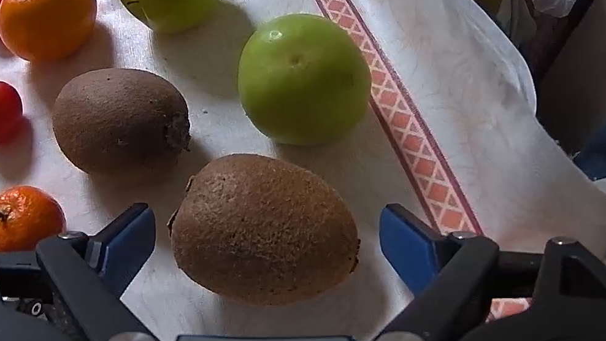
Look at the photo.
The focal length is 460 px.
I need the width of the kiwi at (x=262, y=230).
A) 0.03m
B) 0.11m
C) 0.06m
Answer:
C
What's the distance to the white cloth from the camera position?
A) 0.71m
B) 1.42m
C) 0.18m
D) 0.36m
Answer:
C
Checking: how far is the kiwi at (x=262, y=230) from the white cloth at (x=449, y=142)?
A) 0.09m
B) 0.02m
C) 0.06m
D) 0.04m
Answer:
A
